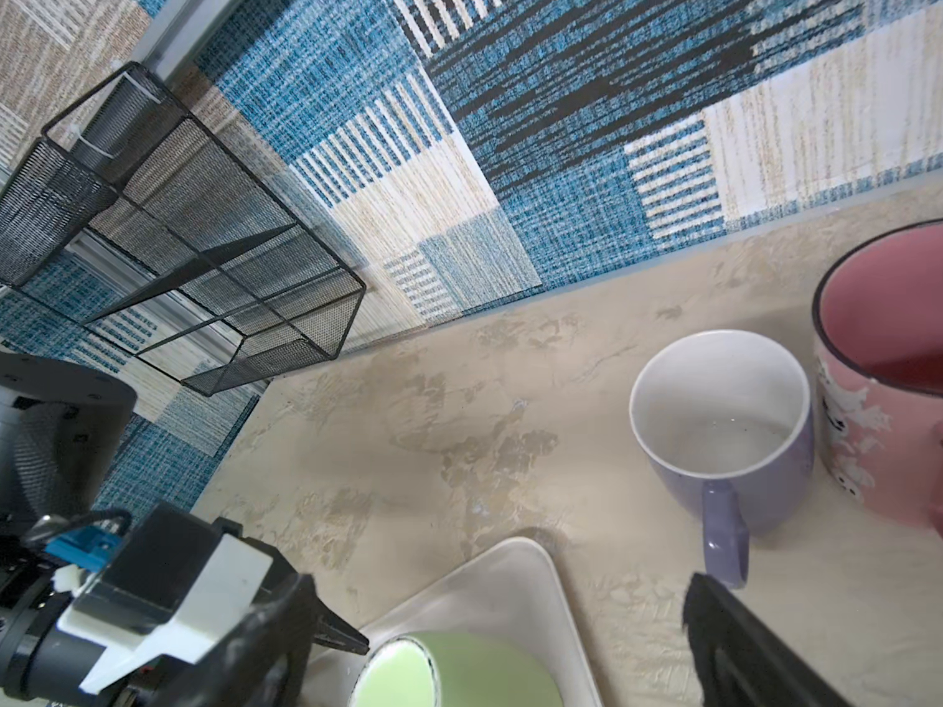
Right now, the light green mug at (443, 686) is 128 mm from the gripper tips.
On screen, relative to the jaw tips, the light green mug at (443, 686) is lower.
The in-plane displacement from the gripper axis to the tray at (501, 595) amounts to 3 mm right and 192 mm down.
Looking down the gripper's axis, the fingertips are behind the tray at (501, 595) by 141 mm.
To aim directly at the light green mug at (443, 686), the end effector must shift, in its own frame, down.
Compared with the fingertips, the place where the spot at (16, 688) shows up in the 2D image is lower.
